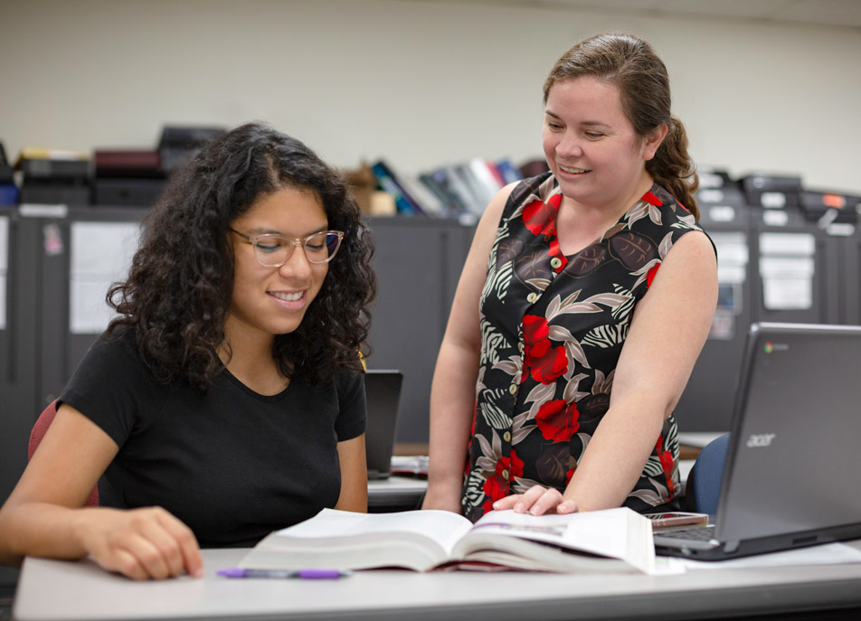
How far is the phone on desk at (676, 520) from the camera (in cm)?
119.1
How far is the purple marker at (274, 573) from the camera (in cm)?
88.3
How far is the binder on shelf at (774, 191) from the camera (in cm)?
390.2
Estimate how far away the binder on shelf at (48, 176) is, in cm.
317.6
